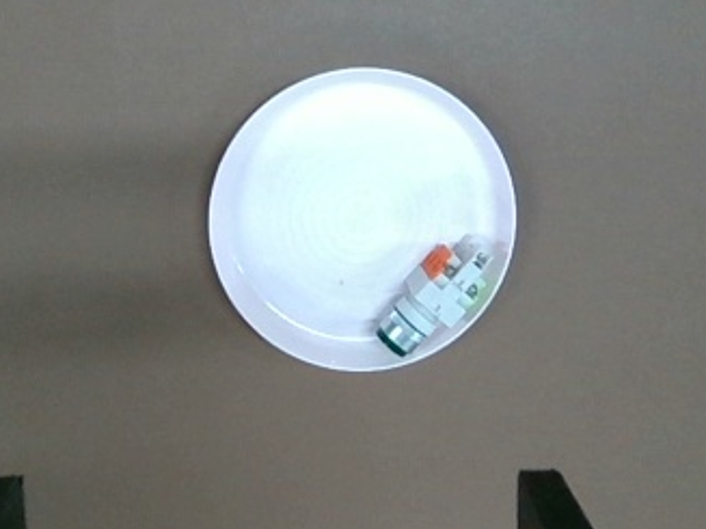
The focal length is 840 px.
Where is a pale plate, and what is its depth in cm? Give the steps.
Location: (361, 169)
Edge pixels: (210, 220), (514, 220)
Span in pixels = 514 − 210 = 304 px
True span ≈ 18.4 cm
Distance = focal length × true span / span in pixels = 840 × 18.4 / 304 = 50.8 cm
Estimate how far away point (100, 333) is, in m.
0.519
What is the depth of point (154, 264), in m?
0.514
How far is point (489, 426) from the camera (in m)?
0.541
